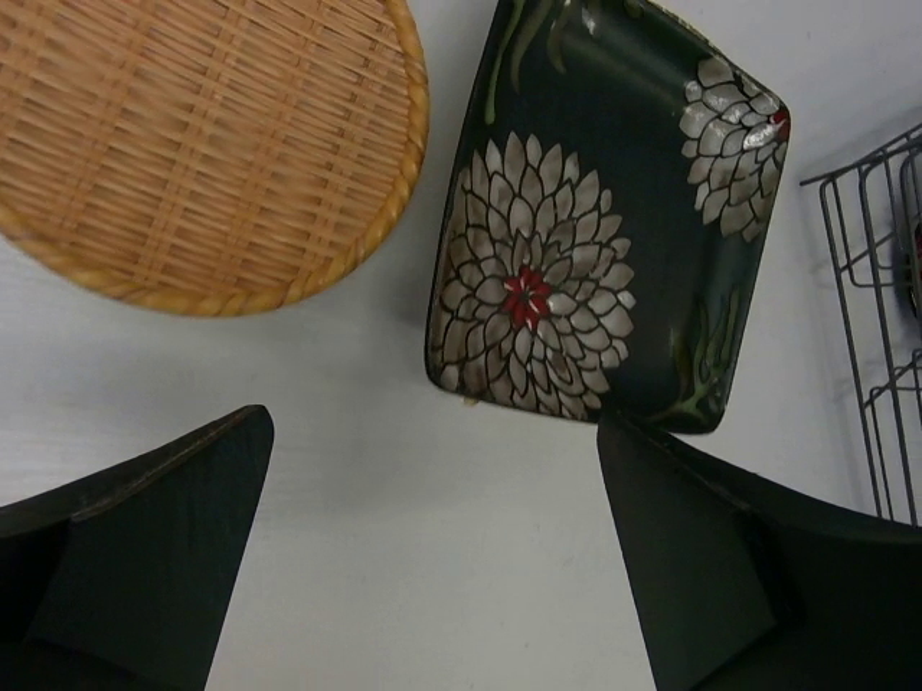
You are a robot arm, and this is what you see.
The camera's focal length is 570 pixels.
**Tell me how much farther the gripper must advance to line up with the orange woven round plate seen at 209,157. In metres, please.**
0.116 metres or so.

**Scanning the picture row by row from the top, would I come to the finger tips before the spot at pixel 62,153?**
No.

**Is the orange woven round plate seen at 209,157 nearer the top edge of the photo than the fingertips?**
Yes.

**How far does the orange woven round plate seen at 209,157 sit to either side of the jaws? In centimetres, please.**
9.1 centimetres to the left, approximately.

